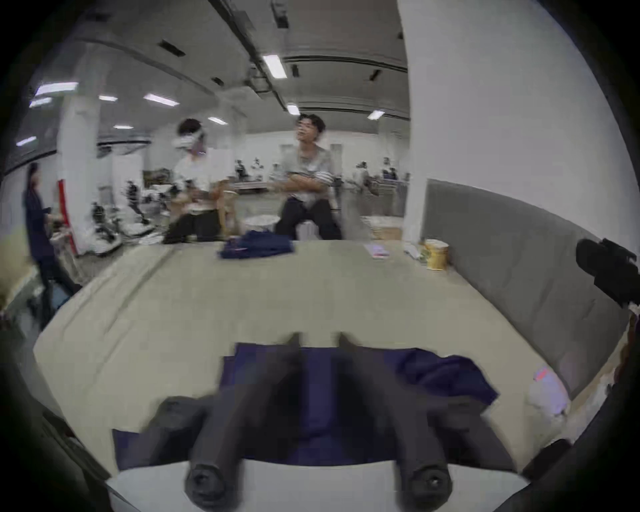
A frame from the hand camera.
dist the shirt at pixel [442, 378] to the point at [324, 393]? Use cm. 22.6
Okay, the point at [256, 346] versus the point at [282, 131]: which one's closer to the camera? point at [256, 346]
